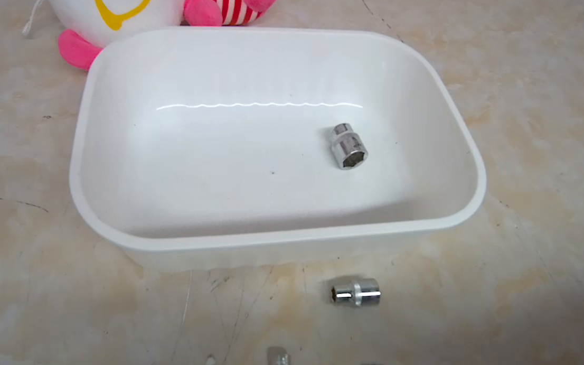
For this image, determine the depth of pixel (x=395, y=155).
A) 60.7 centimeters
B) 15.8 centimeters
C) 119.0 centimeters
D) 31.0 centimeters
D)
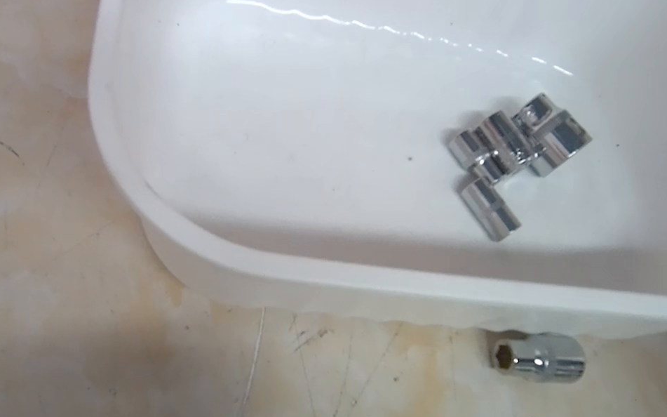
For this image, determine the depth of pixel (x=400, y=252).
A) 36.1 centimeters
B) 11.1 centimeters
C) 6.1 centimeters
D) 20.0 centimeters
D)
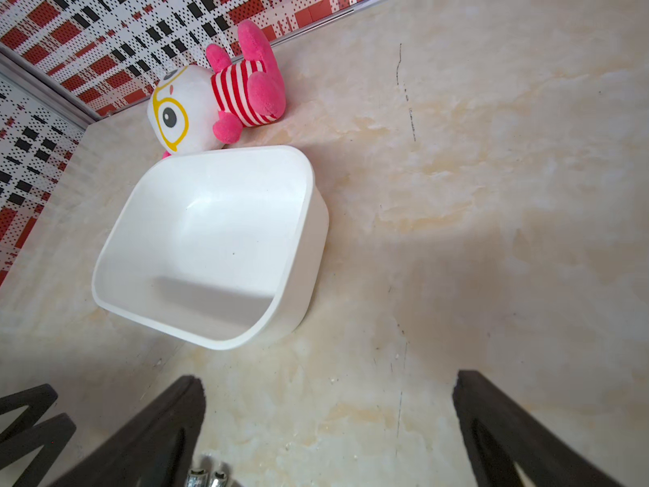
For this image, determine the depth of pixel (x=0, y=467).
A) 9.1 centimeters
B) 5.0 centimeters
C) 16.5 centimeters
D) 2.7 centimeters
C)
